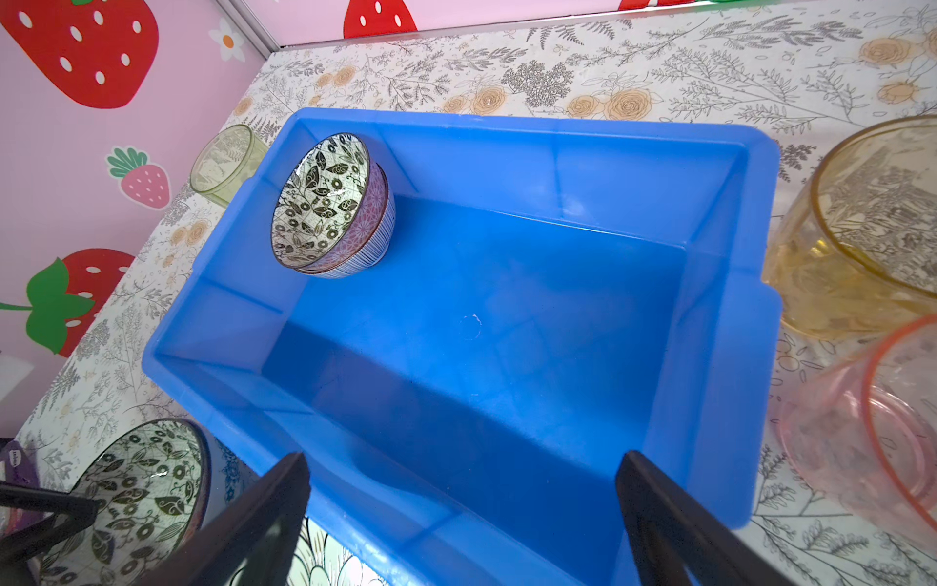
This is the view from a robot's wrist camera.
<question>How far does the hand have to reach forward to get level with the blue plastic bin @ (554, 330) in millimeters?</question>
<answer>145 mm</answer>
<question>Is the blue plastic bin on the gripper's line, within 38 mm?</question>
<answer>nope</answer>
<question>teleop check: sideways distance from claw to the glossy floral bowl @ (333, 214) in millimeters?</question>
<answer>126 mm to the left</answer>
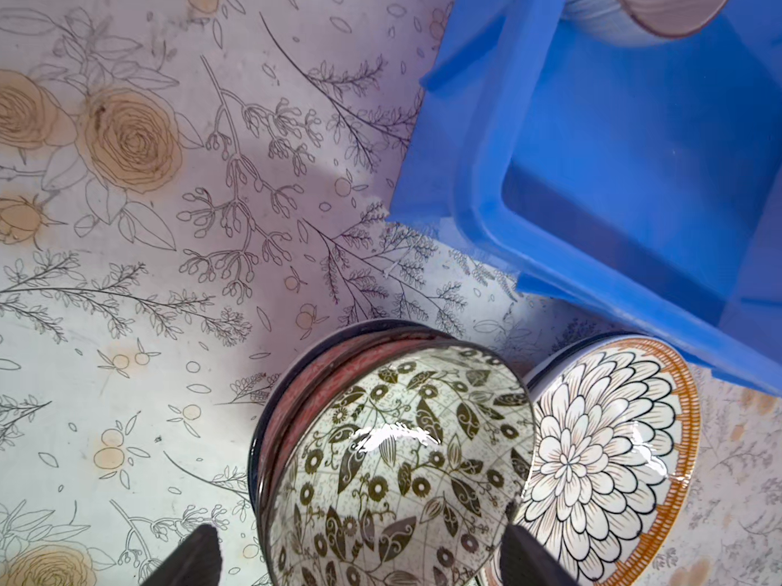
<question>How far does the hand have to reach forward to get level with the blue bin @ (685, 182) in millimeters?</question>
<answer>238 mm</answer>
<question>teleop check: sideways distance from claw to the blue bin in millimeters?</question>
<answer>250 mm to the right</answer>
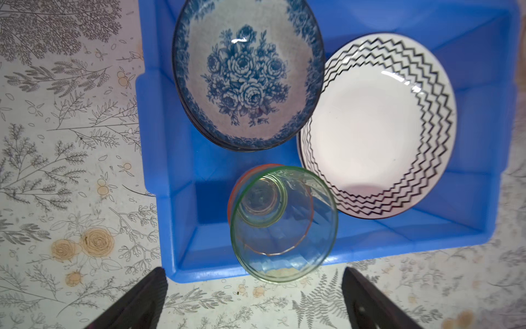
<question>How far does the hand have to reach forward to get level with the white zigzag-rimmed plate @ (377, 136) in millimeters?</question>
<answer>191 mm</answer>
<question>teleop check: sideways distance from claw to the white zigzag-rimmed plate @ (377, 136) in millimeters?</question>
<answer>176 mm to the right</answer>
